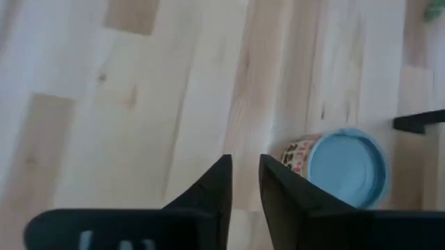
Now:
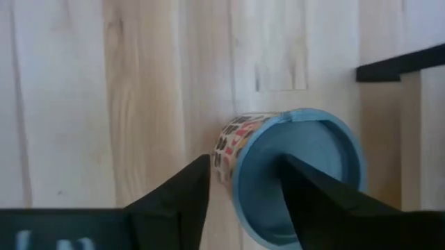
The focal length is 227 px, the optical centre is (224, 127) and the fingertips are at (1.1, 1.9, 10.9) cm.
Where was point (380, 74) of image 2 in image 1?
[411, 126]
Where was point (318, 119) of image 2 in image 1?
[362, 137]
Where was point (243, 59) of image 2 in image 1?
[315, 97]
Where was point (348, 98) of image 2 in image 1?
[385, 138]
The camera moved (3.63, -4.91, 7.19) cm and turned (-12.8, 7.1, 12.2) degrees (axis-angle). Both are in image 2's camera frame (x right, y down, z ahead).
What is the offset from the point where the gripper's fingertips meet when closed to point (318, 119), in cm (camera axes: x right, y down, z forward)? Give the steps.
In image 1: (362, 137)
Lens distortion: small
Without the rotation = (362, 137) rotated by (12.8, -7.1, -12.2) degrees = (323, 61)
Shift in y = 61 - 119 = -58 px
Pixels from centre = 61 - 127 = -66 px
Depth = (focal length * move down - pixels from centre * move ahead) / shift = (227 * (-4.91) - (-66) * 7.19) / (-58) = (-1114.57 - (-474.54)) / (-58) = -640.03 / (-58) = 11.0 cm
Right of the camera = (x - centre x) * depth / focal length = (318 - 224) * 11.0 / 227 = 4.6 cm
Down from the camera = (y - centre y) * depth / focal length = (119 - 127) * 11.0 / 227 = -0.4 cm
From the fingertips = (right, down, depth) - fingertips = (4.6, -0.4, 11.0) - (1.1, 1.9, 10.9) = (3.5, -2.3, 0.1) cm
If I closed now, would that point be between the fingertips? no
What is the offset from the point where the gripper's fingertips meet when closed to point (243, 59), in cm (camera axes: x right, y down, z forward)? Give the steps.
In image 1: (315, 97)
Lens distortion: small
Without the rotation = (315, 97) rotated by (12.8, -7.1, -12.2) degrees = (275, 29)
Shift in x = 275 - 243 = 32 px
Pixels from centre = 275 - 224 = 51 px
Depth = (focal length * move right - pixels from centre * move ahead) / shift = (227 * 3.63 - 51 * 7.19) / 32 = (824.01 - 366.69) / 32 = 457.32 / 32 = 14.3 cm
Right of the camera = (x - centre x) * depth / focal length = (243 - 224) * 14.3 / 227 = 1.2 cm
Down from the camera = (y - centre y) * depth / focal length = (59 - 127) * 14.3 / 227 = -4.3 cm
From the fingertips = (right, down, depth) - fingertips = (1.2, -4.3, 14.3) - (1.1, 1.9, 10.9) = (0.1, -6.2, 3.4) cm
If I closed now, would that point be between the fingertips? no
